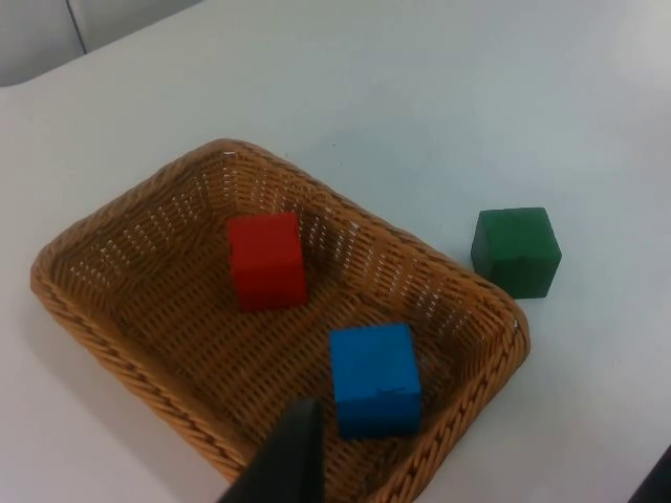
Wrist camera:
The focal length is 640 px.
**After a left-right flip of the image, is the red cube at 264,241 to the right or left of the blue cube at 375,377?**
right

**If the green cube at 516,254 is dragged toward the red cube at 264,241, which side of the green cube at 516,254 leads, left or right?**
left

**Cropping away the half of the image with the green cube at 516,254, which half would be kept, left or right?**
left

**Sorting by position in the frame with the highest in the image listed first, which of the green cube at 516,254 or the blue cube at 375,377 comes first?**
the green cube

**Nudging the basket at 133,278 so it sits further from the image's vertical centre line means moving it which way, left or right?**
left

